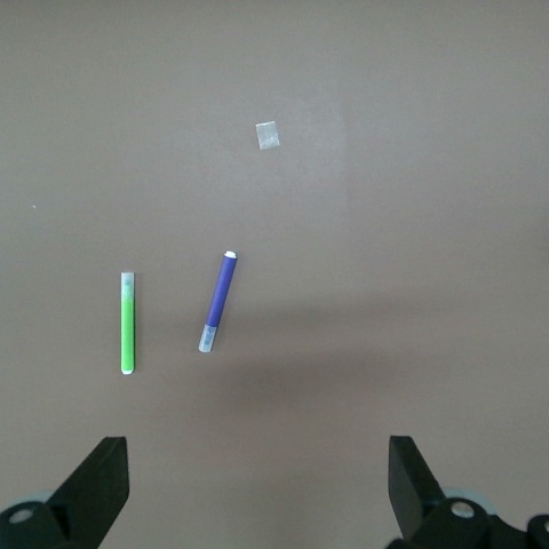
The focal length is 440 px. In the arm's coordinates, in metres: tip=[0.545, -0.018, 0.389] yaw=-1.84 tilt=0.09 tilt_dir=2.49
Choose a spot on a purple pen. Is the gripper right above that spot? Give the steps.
Purple pen: at (219, 302)
Going straight down, the gripper lands at: (289, 275)
Error right in the picture ≈ -0.089 m
Error up in the picture ≈ -0.032 m
Picture right, in the arm's axes = (cos(yaw), sin(yaw)) = (cos(-1.84), sin(-1.84)) = (-0.266, -0.964)
Picture up, in the arm's axes = (-sin(yaw), cos(yaw)) = (0.964, -0.266)
Move = error right × picture right + error up × picture up = -0.089 × (-0.266, -0.964) + (-0.032) × (0.964, -0.266) = (-0.007, 0.094) m
Target = tip + move = (0.545, -0.018) + (-0.007, 0.094) = (0.538, 0.076) m
Distance to move = √((-0.007)² + 0.094²) = 0.094 m
Lined up (within 0.02 m)? 0.094 ≥ 0.02, so no
